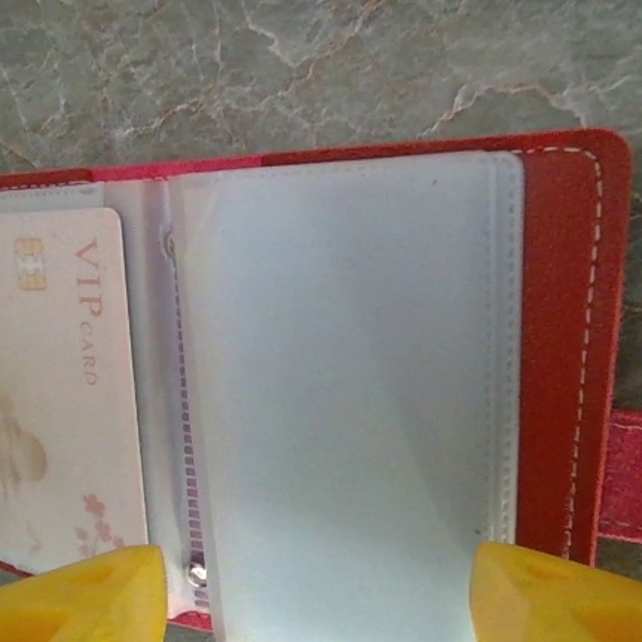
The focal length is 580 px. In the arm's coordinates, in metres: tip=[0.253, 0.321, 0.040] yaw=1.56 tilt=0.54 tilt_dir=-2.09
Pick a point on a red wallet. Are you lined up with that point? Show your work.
Red wallet: at (595, 471)
Spot straight below the gripper: (347, 537)
Gap right in the image ≈ 0.039 m
Gap up in the image ≈ 0.017 m
Image right, in the arm's axes = (cos(yaw), sin(yaw)) = (cos(1.56), sin(1.56)) = (0.011, 1.000)
Image up, in the arm's axes = (-sin(yaw), cos(yaw)) = (-1.000, 0.011)
Move = gap right * image right + gap up * image up = 0.039 * (0.011, 1.000) + 0.017 * (-1.000, 0.011) = (-0.017, 0.039) m
Target = tip + move = (0.253, 0.321) + (-0.017, 0.039) = (0.236, 0.360) m
Length of the move = sqrt((-0.017)^2 + 0.039^2) = 0.043 m
Lined up (within 0.02 m)? 0.043 >= 0.02, so no
